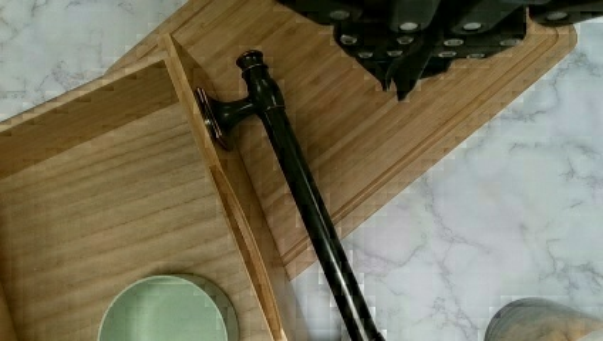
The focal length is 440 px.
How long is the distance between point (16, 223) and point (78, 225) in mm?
66

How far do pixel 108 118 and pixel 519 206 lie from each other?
15.60 inches

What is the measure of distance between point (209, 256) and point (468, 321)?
248 millimetres

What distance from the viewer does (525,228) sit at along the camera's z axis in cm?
41.6

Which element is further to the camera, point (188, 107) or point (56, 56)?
point (56, 56)

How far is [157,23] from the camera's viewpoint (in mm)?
471

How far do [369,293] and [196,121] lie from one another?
0.229m

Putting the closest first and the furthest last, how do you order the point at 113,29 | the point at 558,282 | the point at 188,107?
the point at 188,107 < the point at 558,282 < the point at 113,29

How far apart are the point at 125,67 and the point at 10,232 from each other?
219 millimetres

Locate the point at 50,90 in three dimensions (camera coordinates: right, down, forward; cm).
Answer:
(-28.0, -8.2, 47.8)

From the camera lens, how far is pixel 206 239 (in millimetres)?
411

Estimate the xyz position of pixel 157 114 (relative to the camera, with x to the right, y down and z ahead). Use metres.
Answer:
(-0.148, -0.051, 0.432)

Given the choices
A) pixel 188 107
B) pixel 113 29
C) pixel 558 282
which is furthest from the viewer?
pixel 113 29

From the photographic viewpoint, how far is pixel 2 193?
43.8 centimetres

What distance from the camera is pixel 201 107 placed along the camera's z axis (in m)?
0.347

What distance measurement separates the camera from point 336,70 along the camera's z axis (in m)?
0.436

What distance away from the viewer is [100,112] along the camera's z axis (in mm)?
393

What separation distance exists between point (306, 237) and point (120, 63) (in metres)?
0.273

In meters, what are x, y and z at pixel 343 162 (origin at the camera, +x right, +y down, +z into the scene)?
(0.034, -0.003, 0.424)

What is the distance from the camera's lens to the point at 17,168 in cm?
43.1

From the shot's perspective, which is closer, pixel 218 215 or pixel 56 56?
pixel 218 215

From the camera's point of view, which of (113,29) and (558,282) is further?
(113,29)

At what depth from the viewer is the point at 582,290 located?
1.331ft
